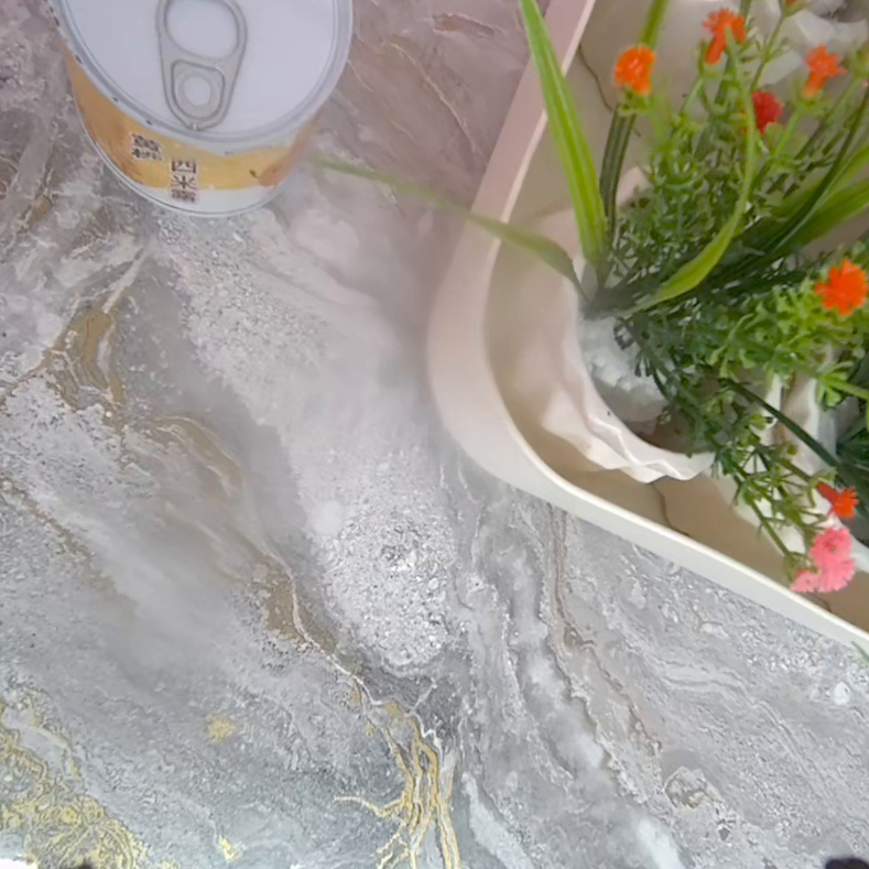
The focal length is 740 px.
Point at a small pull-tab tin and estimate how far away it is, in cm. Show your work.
Pixel: (202, 29)
Edge pixels: (161, 55), (242, 55)
Span in the image = 242 - 161 = 81 px
Actual span ≈ 2.0 cm
Depth = focal length × actual span / span in the image = 740 × 2.0 / 81 = 18.3 cm
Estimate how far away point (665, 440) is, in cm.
22.9
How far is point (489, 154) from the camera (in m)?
0.282
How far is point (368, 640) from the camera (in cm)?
26.9
